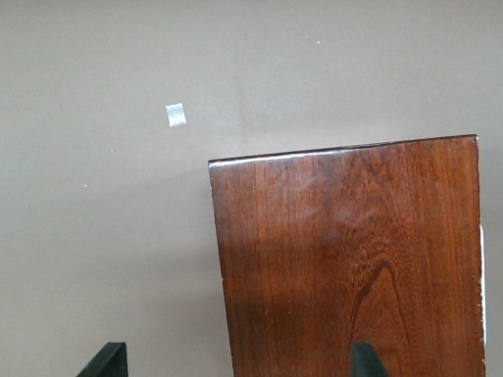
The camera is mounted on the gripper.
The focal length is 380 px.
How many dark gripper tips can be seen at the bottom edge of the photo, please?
There are two dark gripper tips.

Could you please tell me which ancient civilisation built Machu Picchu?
The Inca

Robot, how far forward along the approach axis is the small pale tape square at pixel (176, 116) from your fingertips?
approximately 16 in

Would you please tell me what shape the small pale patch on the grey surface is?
It is roughly square.

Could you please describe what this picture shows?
A glossy reddish-brown wooden panel or block lies on a plain grey surface near a small pale square, with two dark gripper tips at the bottom edge.

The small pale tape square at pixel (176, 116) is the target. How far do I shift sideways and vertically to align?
left: 5 in; up: 7 in

